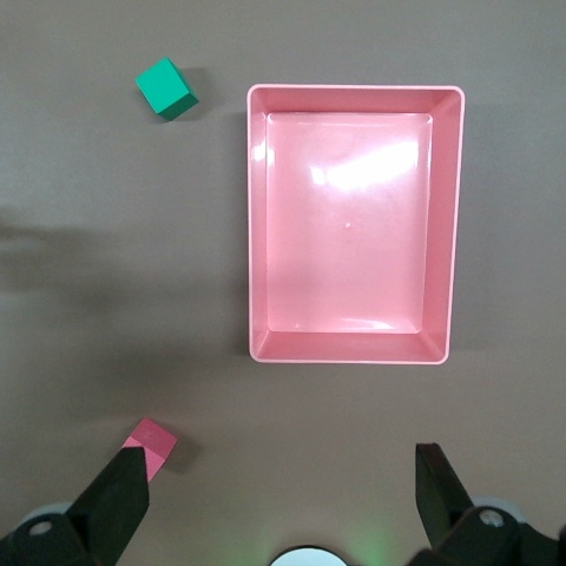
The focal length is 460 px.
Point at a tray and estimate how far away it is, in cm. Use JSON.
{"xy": [256, 236], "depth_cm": 55.8}
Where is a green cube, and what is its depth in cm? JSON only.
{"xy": [164, 90], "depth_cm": 55.1}
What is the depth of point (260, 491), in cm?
70.1
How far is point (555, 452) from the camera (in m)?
0.68
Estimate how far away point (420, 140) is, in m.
0.60
